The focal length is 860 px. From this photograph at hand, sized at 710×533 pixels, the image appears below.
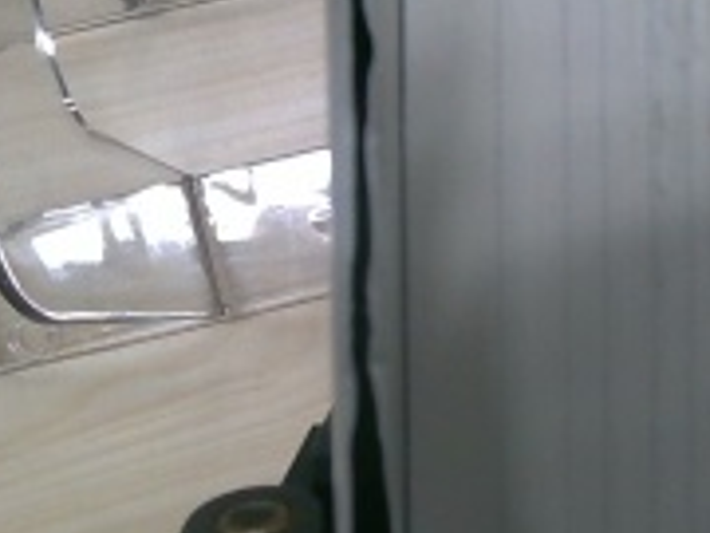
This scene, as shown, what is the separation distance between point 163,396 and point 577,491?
0.794 ft

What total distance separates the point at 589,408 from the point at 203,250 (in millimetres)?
236

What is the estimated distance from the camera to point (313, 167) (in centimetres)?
28.5

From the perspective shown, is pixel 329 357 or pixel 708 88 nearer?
pixel 708 88

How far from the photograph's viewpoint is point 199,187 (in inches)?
11.40

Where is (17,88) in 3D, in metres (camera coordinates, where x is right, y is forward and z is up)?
(-0.103, 0.298, 0.055)

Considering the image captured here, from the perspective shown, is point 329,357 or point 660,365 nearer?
point 660,365

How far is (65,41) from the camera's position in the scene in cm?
29.6

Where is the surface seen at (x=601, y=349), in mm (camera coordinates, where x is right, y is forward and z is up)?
(19, 62, -6)

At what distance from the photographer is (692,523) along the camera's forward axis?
0.199 ft

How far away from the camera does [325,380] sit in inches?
11.17

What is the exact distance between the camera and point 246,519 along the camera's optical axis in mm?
77

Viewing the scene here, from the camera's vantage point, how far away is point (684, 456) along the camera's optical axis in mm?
61

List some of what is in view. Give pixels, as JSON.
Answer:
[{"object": "clear holder", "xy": [29, 242]}]

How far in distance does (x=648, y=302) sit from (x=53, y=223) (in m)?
0.261

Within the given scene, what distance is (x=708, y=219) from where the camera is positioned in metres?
0.061

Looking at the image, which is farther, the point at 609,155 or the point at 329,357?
the point at 329,357

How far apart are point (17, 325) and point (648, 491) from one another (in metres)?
0.268
